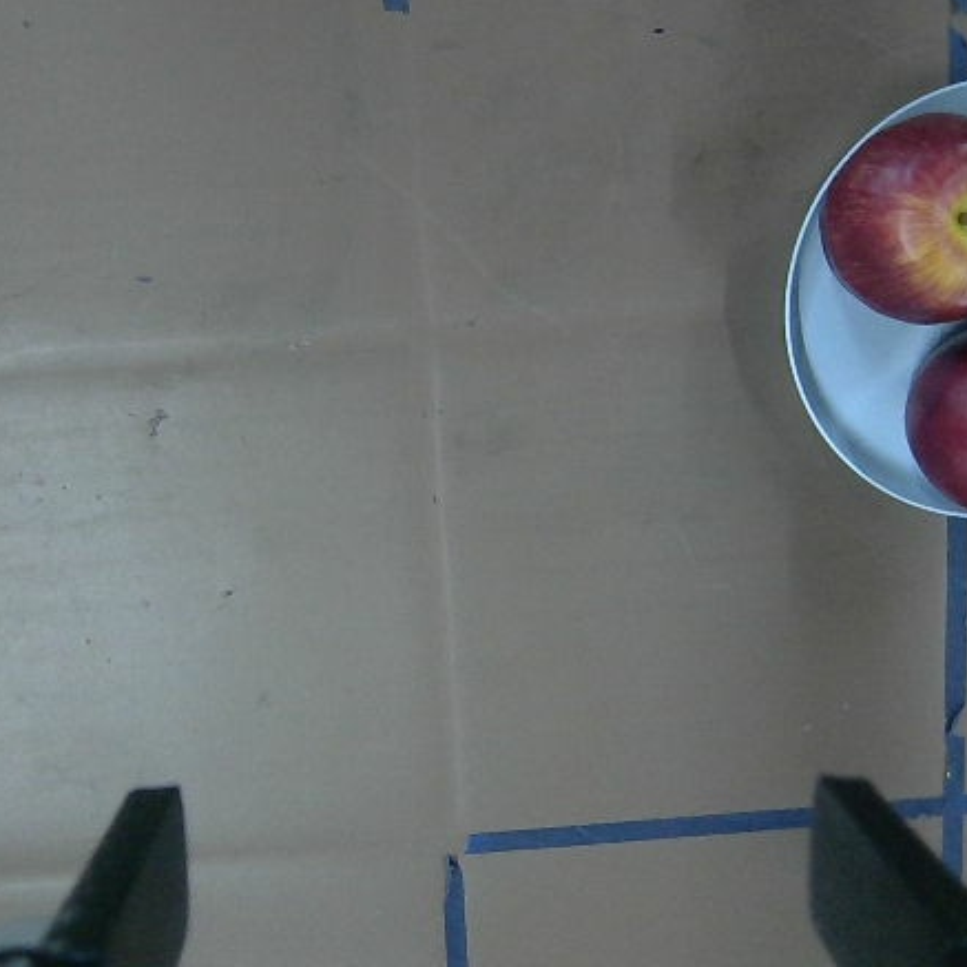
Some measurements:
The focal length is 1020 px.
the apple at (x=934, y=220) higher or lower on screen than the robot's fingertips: higher
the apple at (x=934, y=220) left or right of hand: right
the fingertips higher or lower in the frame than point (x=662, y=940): higher
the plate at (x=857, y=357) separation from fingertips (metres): 0.35
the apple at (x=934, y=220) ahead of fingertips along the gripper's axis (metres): 0.22
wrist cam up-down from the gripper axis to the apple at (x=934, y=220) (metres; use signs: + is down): -0.12
